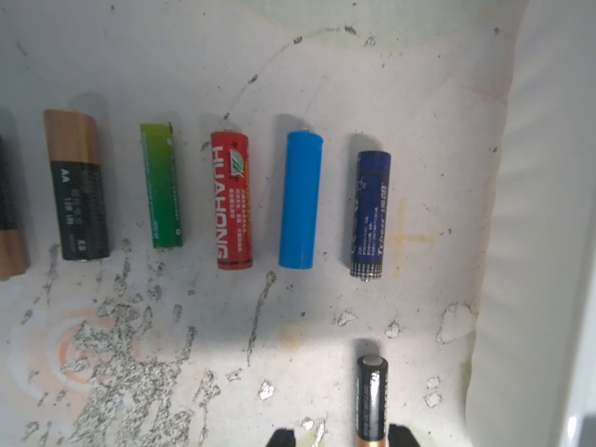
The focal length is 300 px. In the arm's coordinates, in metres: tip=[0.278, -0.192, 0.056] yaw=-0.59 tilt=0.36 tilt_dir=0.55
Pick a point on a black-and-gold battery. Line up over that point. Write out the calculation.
Black-and-gold battery: pixel (370, 363)
Spot straight below the gripper: (327, 360)
Error right in the image ~ 0.017 m
Error up in the image ~ 0.001 m
Image right, in the arm's axes = (cos(yaw), sin(yaw)) = (cos(-0.59), sin(-0.59)) = (0.831, -0.556)
Image up, in the arm's axes = (-sin(yaw), cos(yaw)) = (0.556, 0.831)
Move = error right * image right + error up * image up = 0.017 * (0.831, -0.556) + 0.001 * (0.556, 0.831) = (0.015, -0.009) m
Goal = tip + move = (0.278, -0.192) + (0.015, -0.009) = (0.293, -0.201) m
Distance to move = sqrt(0.015**2 + (-0.009)**2) = 0.017 m
Lined up before moving (within 0.02 m)? 0.017 < 0.02, so yes
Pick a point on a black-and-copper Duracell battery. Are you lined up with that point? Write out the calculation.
Black-and-copper Duracell battery: pixel (71, 128)
Spot straight below the gripper: (327, 360)
Error right in the image ~ -0.087 m
Error up in the image ~ 0.090 m
Image right, in the arm's axes = (cos(yaw), sin(yaw)) = (cos(-0.59), sin(-0.59)) = (0.831, -0.556)
Image up, in the arm's axes = (-sin(yaw), cos(yaw)) = (0.556, 0.831)
Move = error right * image right + error up * image up = -0.087 * (0.831, -0.556) + 0.090 * (0.556, 0.831) = (-0.022, 0.123) m
Goal = tip + move = (0.278, -0.192) + (-0.022, 0.123) = (0.256, -0.069) m
Distance to move = sqrt((-0.022)**2 + 0.123**2) = 0.125 m
Lined up (within 0.02 m)? 0.125 >= 0.02, so no
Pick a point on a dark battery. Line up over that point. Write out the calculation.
Dark battery: pixel (372, 160)
Spot straight below the gripper: (327, 360)
Error right in the image ~ 0.017 m
Error up in the image ~ 0.080 m
Image right, in the arm's axes = (cos(yaw), sin(yaw)) = (cos(-0.59), sin(-0.59)) = (0.831, -0.556)
Image up, in the arm's axes = (-sin(yaw), cos(yaw)) = (0.556, 0.831)
Move = error right * image right + error up * image up = 0.017 * (0.831, -0.556) + 0.080 * (0.556, 0.831) = (0.059, 0.057) m
Goal = tip + move = (0.278, -0.192) + (0.059, 0.057) = (0.337, -0.135) m
Distance to move = sqrt(0.059**2 + 0.057**2) = 0.082 m
Lined up before moving (within 0.02 m)? 0.082 >= 0.02, so no
